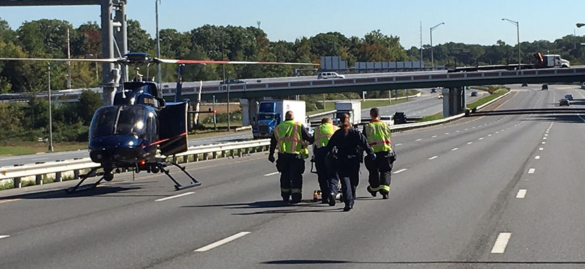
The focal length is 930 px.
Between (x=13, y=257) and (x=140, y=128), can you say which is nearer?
(x=13, y=257)

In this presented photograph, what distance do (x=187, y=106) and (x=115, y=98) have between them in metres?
2.05

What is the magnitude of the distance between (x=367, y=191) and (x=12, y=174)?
27.8 feet

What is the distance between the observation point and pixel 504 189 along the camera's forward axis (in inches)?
786

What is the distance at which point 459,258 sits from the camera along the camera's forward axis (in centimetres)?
1090

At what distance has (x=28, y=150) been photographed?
72.8 m

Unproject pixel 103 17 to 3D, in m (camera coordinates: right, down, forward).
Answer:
(-5.54, -3.41, 27.44)

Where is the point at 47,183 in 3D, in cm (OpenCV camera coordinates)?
(-634, 126, 2417)

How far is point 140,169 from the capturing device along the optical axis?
807 inches

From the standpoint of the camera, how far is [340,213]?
1566 centimetres

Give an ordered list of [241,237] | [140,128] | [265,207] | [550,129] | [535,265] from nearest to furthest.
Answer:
[535,265] < [241,237] < [265,207] < [140,128] < [550,129]

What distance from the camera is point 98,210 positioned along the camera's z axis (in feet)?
55.2

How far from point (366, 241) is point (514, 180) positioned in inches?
442

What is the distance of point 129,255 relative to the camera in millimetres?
11359

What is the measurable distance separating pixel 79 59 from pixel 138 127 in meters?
2.83

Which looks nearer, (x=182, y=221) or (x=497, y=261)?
(x=497, y=261)

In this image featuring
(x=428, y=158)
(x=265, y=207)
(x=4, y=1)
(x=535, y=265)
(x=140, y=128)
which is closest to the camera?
(x=535, y=265)

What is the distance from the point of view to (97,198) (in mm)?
19156

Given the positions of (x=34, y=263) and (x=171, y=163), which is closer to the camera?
(x=34, y=263)

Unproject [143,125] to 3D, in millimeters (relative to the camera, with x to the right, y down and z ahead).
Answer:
(-3201, -195, 20062)

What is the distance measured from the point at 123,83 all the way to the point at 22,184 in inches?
170

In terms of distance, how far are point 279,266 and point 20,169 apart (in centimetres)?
1352

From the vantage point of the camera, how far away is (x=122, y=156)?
19.1 m
